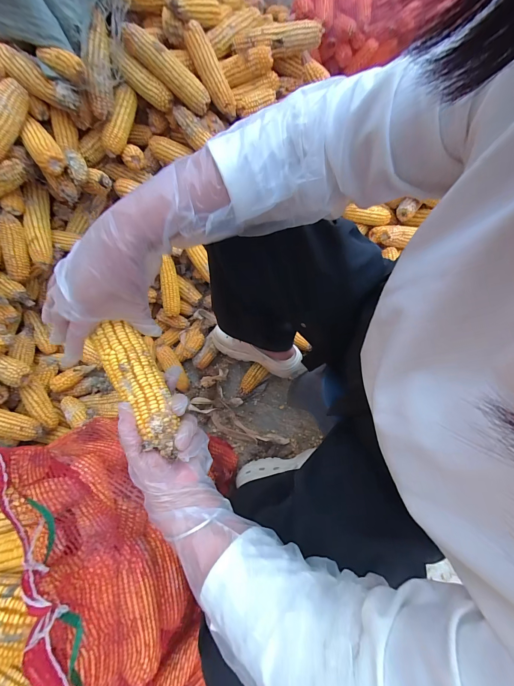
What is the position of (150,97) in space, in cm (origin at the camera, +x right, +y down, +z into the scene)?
(-24.2, -56.2, 67.3)

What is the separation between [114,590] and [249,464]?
47.3 cm

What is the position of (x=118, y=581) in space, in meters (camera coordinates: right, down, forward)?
(-0.166, 0.285, 0.352)

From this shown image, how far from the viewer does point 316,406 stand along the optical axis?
0.681 m

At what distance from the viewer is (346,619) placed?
0.220 meters

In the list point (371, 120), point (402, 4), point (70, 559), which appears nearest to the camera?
point (371, 120)

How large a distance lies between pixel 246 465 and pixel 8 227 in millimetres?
803

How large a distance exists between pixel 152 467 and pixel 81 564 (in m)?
0.149

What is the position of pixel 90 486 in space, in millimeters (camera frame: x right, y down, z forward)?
(-229, 197, 406)

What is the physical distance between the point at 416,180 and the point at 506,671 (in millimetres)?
319

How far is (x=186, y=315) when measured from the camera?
0.889 meters

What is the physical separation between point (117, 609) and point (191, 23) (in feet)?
3.444

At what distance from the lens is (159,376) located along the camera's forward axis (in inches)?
13.81

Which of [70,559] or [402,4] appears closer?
[70,559]

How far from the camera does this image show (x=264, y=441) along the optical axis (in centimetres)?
83.4

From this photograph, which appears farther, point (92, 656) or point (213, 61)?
point (213, 61)

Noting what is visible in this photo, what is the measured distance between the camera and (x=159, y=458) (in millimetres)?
316

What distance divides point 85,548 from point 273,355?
0.525 meters

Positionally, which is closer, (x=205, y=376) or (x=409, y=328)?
(x=409, y=328)

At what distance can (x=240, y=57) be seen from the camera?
0.684 meters

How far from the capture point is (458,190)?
20.6cm

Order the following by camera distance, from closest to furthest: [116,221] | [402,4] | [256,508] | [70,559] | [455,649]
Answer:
1. [455,649]
2. [116,221]
3. [70,559]
4. [256,508]
5. [402,4]

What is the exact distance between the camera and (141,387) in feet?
1.080
